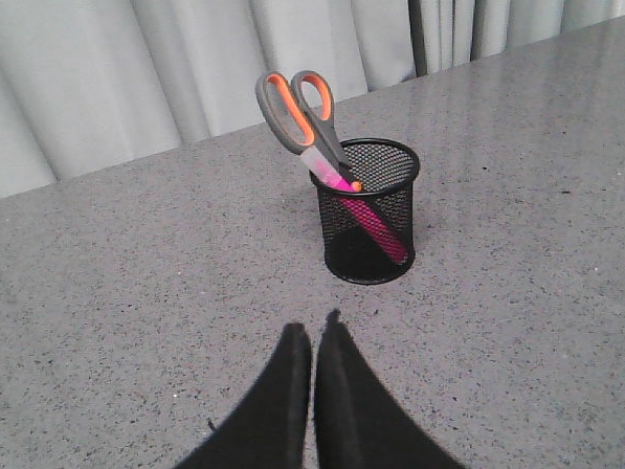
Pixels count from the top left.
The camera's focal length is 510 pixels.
From the look of it, pixel 18,202 is twenty-four inches from the camera.
The z-distance from the camera to pixel 79,27 is twenty-one inches.
The vector from pixel 18,202 to pixel 59,387 has a length of twelve inches.
Of pixel 117,245 and pixel 233,466, nearest the camera position is pixel 233,466.
The range from the camera to pixel 89,97 is twenty-three inches.
Between pixel 610,84 and pixel 59,387, the one lying at greater depth is pixel 610,84.
The distance of pixel 233,466 from pixel 610,84 is about thirty inches.
